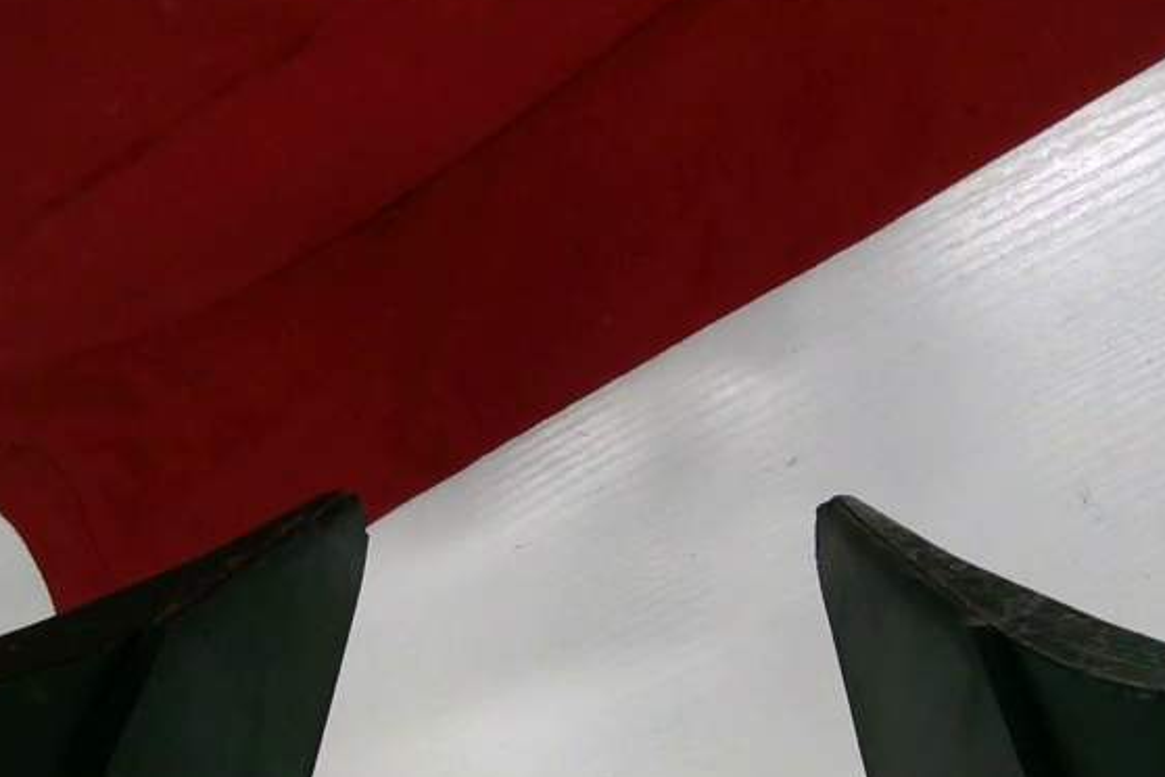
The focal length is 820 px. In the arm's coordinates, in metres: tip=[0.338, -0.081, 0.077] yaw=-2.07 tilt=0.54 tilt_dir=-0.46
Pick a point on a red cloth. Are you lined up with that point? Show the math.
Red cloth: at (330, 189)
Going straight down, the gripper lands at: (605, 391)
Error right in the picture ≈ -0.060 m
Error up in the picture ≈ 0.052 m
Picture right, in the arm's axes = (cos(yaw), sin(yaw)) = (cos(-2.07), sin(-2.07)) = (-0.479, -0.878)
Picture up, in the arm's axes = (-sin(yaw), cos(yaw)) = (0.878, -0.479)
Move = error right * picture right + error up * picture up = -0.060 * (-0.479, -0.878) + 0.052 * (0.878, -0.479) = (0.074, 0.028) m
Goal = tip + move = (0.338, -0.081) + (0.074, 0.028) = (0.412, -0.053) m
Distance to move = sqrt(0.074^2 + 0.028^2) = 0.079 m
Lined up (within 0.02 m)? 0.079 >= 0.02, so no
